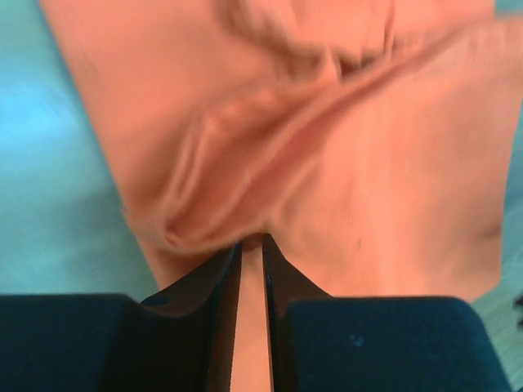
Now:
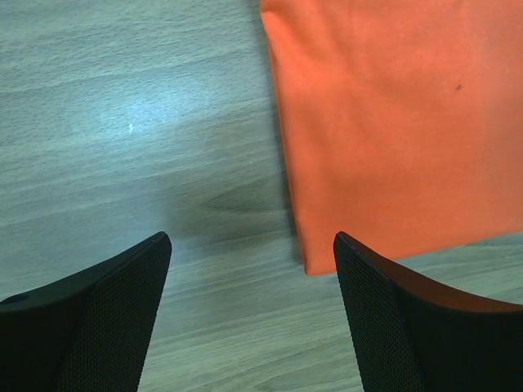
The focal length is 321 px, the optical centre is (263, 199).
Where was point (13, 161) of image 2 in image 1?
out of view
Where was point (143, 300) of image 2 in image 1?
on the gripper
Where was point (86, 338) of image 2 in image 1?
on the gripper
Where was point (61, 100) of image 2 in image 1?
out of view
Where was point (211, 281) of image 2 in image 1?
out of view
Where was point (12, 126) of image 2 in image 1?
out of view
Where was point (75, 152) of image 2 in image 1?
out of view
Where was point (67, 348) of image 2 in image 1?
on the gripper
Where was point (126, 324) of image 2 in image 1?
on the gripper
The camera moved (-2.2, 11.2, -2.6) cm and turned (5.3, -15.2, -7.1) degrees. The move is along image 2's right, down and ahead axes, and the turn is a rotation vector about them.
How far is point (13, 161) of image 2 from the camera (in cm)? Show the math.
In image 1: out of view, so can't triangulate
Depth ≈ 17.2 cm
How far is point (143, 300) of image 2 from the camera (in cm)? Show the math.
In image 1: it moves with the camera, so can't triangulate
Depth ≈ 11.8 cm
